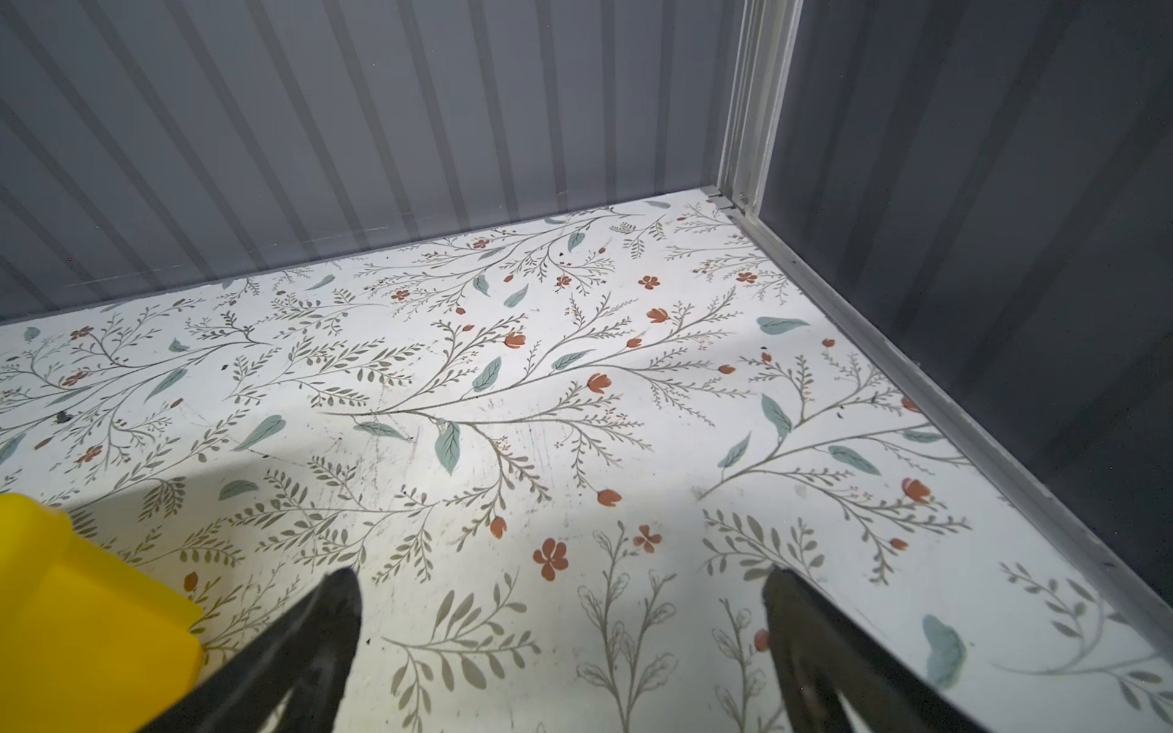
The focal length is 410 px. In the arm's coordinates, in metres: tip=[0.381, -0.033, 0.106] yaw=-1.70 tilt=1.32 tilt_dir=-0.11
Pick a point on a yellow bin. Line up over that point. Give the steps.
Yellow bin: pixel (99, 650)
Where the gripper would land: (582, 696)
Error right in the image: about -0.156 m
Error up in the image: about 0.006 m
Image right, in the arm's axes = (cos(yaw), sin(yaw)) = (cos(-1.70), sin(-1.70)) = (-0.129, -0.992)
Image up, in the arm's axes = (-sin(yaw), cos(yaw)) = (0.992, -0.129)
Move = error right * image right + error up * image up = -0.156 * (-0.129, -0.992) + 0.006 * (0.992, -0.129) = (0.026, 0.154) m
New position = tip + move = (0.381, -0.033) + (0.026, 0.154) = (0.407, 0.121) m
Length of the move = sqrt(0.026^2 + 0.154^2) = 0.156 m
Lined up before the move (within 0.02 m)? 0.156 >= 0.02, so no
